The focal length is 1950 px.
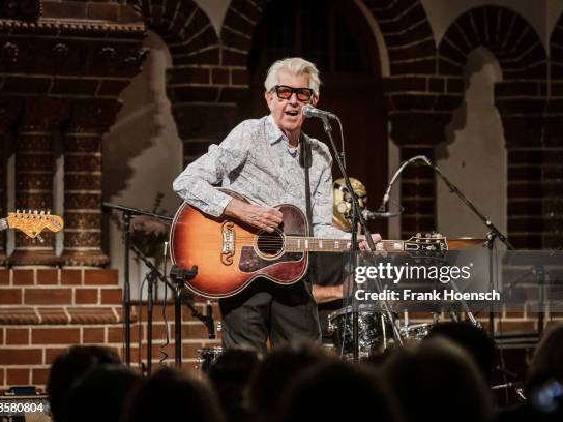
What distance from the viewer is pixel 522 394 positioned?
12.2 metres

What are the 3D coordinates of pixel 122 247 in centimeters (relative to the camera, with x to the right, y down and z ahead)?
(-128, 30, 1574)

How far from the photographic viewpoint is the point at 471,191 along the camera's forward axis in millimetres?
17294

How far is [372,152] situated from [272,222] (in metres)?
7.62

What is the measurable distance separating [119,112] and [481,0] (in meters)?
3.61

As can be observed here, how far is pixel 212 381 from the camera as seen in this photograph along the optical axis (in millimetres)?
6490

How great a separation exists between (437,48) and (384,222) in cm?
158

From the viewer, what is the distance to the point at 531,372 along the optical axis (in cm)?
622

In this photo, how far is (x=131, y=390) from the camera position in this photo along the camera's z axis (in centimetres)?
532

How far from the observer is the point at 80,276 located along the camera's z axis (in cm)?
1418

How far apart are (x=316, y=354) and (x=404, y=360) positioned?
0.44m

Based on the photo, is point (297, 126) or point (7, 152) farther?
point (7, 152)

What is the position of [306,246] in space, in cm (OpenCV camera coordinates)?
(13, 18, 972)

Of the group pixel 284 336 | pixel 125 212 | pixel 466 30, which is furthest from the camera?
pixel 466 30

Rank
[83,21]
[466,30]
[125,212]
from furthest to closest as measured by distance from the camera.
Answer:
[466,30] > [83,21] > [125,212]

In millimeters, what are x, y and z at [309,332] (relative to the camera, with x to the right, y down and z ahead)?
(142, 606, 9717)

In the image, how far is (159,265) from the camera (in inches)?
615

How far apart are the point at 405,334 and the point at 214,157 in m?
3.13

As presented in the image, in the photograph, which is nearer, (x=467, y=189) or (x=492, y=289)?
(x=492, y=289)

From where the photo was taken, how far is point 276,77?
9878mm

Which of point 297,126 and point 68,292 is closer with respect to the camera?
point 297,126

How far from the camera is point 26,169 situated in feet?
46.9

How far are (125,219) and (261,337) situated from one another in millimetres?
2330
